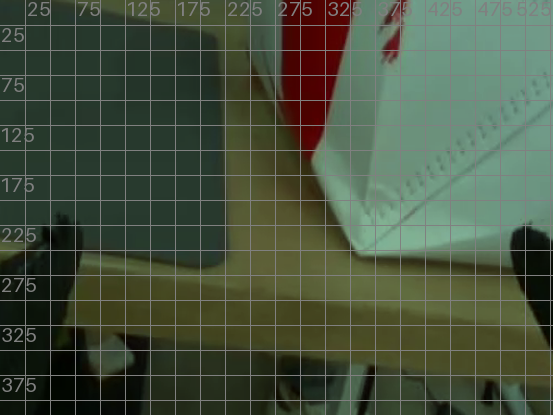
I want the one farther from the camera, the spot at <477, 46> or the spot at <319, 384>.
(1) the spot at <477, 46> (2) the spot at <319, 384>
(2)
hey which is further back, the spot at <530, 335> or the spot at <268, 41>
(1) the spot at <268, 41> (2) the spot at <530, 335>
(1)
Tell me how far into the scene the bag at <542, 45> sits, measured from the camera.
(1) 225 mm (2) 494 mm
(1)
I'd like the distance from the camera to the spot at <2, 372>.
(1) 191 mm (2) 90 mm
(2)
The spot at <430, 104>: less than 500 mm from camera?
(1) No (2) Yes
(2)
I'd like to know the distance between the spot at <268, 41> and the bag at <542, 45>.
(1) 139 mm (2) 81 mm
(1)
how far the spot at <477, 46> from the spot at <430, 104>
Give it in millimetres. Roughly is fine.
25 mm
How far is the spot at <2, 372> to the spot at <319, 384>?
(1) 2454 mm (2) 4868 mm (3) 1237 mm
(3)
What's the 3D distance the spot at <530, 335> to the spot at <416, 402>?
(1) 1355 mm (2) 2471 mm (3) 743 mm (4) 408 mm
(1)
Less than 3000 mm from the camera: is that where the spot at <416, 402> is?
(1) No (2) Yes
(2)
